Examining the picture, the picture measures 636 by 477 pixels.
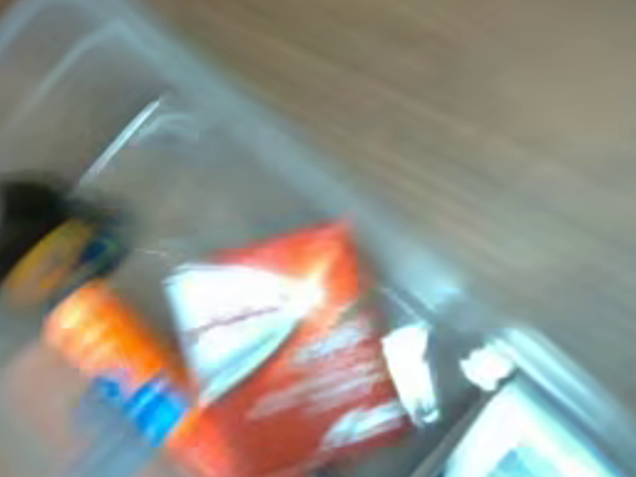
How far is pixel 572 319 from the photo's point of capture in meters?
0.331

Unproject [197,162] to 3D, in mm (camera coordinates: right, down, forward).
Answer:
(-54, -34, 368)

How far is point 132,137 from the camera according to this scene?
14.79 inches

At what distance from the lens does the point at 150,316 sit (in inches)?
14.28

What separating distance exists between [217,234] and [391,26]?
0.398 feet

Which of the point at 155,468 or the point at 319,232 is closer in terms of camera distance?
the point at 319,232

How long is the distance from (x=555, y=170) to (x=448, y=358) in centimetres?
9.2

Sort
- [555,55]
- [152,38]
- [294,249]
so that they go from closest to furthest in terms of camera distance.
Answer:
[294,249]
[555,55]
[152,38]

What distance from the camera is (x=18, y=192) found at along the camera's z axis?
0.288 m

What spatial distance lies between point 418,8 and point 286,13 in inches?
2.36

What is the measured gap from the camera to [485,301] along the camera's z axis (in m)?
0.338

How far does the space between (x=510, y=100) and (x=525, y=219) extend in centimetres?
5.3

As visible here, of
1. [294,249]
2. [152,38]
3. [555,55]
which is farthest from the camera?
[152,38]

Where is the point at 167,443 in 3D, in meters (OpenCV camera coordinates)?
(-0.062, 0.085, 0.335)

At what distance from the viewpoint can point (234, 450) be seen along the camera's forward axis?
0.308 meters

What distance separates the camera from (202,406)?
31.8 cm

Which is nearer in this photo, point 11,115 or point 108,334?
point 108,334

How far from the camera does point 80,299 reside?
336 millimetres

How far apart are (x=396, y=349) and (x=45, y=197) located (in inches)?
6.01

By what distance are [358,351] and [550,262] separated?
0.311ft

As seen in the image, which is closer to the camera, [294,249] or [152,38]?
[294,249]

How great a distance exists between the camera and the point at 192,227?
365 mm

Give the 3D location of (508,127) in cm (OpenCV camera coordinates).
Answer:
(8.2, -4.8, 34.6)
